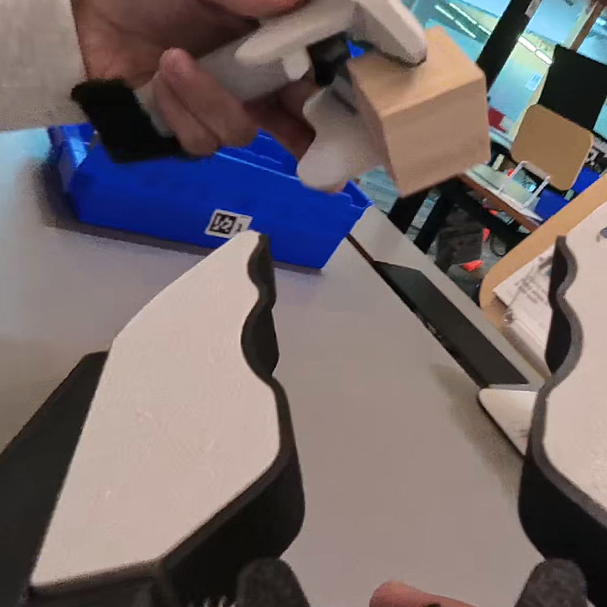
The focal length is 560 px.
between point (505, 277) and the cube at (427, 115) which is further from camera point (505, 277)
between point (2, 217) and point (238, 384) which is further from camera point (2, 217)
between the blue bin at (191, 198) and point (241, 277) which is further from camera blue bin at (191, 198)
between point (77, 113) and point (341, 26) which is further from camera point (77, 113)
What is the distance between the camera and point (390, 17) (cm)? 18.4
